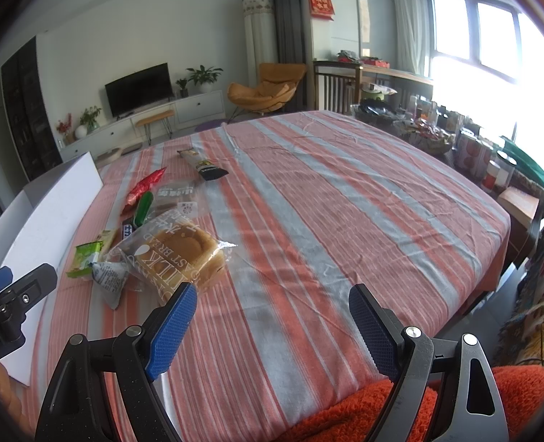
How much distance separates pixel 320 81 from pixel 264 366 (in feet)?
8.56

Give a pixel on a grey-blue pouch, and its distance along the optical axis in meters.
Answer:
(109, 279), 0.190 meters

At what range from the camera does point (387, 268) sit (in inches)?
8.45

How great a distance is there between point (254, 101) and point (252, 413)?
2053 mm

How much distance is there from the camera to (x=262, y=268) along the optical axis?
0.755 feet

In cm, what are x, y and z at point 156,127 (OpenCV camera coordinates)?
(-143.1, -116.7, 230.9)

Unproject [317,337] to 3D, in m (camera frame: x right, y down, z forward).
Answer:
(0.039, 0.099, 0.168)

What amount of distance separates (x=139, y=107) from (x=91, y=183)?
2626mm

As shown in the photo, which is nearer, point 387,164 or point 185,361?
point 185,361

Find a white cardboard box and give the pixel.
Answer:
(53, 217)

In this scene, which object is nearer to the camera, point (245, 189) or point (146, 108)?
point (245, 189)

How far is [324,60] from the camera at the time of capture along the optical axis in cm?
183.2

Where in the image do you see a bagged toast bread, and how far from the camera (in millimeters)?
(179,250), 190 millimeters

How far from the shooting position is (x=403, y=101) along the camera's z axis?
7.629 feet

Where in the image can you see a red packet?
(143, 188)

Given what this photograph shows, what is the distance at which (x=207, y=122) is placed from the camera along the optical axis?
2481 millimetres

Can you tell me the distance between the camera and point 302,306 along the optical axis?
0.19 metres

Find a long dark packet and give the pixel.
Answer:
(205, 165)

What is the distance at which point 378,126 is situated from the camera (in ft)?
2.47

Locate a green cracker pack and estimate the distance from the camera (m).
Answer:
(86, 257), 0.217 m

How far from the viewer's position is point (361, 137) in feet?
1.68

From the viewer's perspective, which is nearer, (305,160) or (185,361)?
(185,361)

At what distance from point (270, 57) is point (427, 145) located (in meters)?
2.47
